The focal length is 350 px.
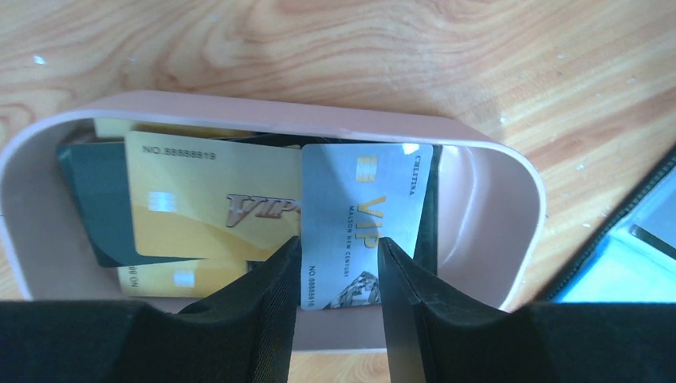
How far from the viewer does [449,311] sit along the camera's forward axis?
0.225ft

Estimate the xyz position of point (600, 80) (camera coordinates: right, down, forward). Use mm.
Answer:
(120, -53, 159)

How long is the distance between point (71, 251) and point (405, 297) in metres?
0.135

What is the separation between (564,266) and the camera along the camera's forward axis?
210 mm

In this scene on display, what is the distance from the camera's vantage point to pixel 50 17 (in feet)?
0.394

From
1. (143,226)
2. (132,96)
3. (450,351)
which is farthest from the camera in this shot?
(143,226)

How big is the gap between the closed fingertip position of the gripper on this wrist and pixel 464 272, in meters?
0.073

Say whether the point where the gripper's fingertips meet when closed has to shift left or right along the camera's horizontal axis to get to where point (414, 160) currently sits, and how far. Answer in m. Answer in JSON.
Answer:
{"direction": "right", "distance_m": 0.028}

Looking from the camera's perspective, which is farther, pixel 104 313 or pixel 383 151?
pixel 383 151

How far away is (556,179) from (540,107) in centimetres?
4.3

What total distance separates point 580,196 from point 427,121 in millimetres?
114

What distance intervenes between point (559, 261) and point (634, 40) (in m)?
0.122

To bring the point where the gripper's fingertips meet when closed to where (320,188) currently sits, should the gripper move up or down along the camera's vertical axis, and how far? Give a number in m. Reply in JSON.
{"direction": "up", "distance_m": 0.021}

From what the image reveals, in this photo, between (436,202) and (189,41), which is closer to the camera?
(189,41)

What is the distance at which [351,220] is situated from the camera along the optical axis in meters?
0.146

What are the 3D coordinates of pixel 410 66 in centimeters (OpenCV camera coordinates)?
(2.8, -5.4, 14.4)

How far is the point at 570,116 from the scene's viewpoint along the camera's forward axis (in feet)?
0.541

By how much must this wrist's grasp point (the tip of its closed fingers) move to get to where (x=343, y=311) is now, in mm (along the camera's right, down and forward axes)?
(1, 39, 19)

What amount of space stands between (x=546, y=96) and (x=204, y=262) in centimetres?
17.3

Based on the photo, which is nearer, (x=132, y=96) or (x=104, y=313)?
(x=104, y=313)

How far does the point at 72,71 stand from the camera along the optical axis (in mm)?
128

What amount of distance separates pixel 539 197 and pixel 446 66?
2.58 inches

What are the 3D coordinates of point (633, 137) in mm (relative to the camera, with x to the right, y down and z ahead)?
(149, -30, 175)

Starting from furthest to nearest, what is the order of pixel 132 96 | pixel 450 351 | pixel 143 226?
pixel 143 226 → pixel 132 96 → pixel 450 351

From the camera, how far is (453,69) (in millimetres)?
147

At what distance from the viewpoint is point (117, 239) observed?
0.140 m

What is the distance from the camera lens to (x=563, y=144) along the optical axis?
6.75 inches
